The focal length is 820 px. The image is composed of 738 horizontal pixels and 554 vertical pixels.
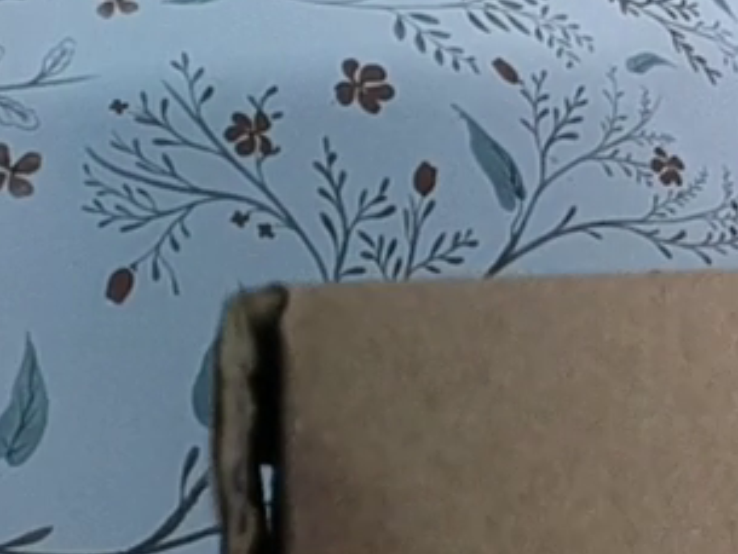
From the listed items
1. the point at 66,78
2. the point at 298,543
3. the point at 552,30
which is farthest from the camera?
the point at 552,30

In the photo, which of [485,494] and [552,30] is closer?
[485,494]

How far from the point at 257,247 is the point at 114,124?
4.4cm

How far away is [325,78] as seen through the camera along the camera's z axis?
20.9 centimetres

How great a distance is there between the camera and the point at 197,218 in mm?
184

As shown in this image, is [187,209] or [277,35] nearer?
[187,209]

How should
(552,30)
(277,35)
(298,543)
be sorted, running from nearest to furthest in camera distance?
(298,543) → (277,35) → (552,30)

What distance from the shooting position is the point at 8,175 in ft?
0.55

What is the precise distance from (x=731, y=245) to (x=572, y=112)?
0.07m

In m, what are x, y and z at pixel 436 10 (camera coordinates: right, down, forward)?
(0.021, -0.077, 0.232)

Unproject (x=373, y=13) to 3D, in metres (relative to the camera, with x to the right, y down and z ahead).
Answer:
(0.002, -0.074, 0.223)

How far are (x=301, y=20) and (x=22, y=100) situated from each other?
77 millimetres

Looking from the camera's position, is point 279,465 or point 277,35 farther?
point 277,35

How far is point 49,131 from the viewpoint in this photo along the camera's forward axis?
0.576 feet

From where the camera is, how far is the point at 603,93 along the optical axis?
250mm

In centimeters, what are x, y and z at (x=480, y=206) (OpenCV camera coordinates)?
(2.9, -1.8, 21.6)

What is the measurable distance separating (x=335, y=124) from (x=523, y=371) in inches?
6.47

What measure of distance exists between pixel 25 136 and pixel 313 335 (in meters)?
0.15

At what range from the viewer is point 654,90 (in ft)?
0.85

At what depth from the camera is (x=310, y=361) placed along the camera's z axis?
48 mm

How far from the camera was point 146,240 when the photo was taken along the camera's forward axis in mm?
178

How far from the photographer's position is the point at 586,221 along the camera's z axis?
0.23 meters

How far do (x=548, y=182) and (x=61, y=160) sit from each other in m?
0.13
